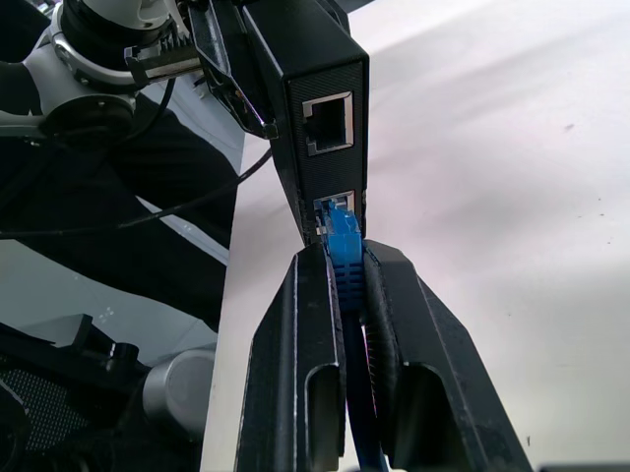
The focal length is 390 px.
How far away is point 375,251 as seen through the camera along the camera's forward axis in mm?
88

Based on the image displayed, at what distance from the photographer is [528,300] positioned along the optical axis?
6.65 inches

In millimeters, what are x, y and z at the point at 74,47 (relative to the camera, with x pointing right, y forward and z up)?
(-144, 236, 116)

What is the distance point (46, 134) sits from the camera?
265 mm

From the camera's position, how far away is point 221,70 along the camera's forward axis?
0.098 metres

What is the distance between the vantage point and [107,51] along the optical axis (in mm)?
239

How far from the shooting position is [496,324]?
6.65 inches

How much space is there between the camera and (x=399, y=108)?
1.013 feet

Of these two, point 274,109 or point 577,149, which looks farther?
point 577,149

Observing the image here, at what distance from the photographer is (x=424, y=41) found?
1.153ft

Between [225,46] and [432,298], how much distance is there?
8.0 centimetres

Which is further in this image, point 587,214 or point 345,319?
point 587,214

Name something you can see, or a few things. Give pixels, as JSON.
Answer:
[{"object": "blue Ethernet cable", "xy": [346, 258]}]

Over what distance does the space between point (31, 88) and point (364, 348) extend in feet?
0.908

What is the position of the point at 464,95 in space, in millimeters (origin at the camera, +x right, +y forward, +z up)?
(112, 280, 101)

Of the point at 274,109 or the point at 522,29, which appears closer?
the point at 274,109

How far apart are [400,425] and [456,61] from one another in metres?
0.318

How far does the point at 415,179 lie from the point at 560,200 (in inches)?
3.28
